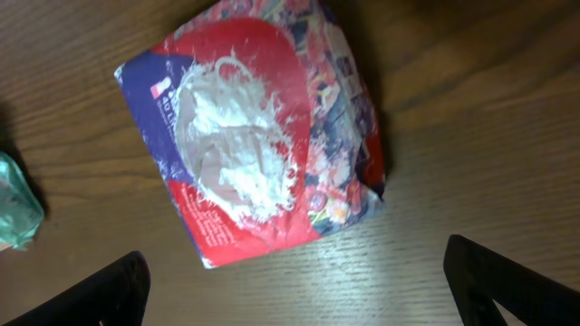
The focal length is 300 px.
- How far does pixel (146,151) lie from the point of view of this shot (millimeters)? No need to be exact. Tell me briefly.
- Depth: 234 millimetres.
- what depth is pixel (285,25) at
Measure in millimeters. No need to be exact. Answer in a sentence.
- It's about 128 millimetres away.
- What's the distance to pixel (442,53) from the camera position (millimeters)? No need to be exact. Answer in a sentence.
- The depth is 160 millimetres.
- How far does pixel (536,310) lie from the point of view of this shot (millimeters)? No need to be exact. Tell me briefly.
- Roughly 58 millimetres from the viewpoint.
- Depth estimate for pixel (111,234), please. Measure in millimeters. No need to be exact. Answer in a sentence.
- It's about 268 millimetres away.
- Is it pixel (522,104) or pixel (53,186) that's farther from the camera? Tell me briefly.
- Looks like pixel (53,186).
- Determine the distance from pixel (522,104) to pixel (442,53). Measure in millimeters. No need to be exact. Tell me briefly.
- approx 50 millimetres
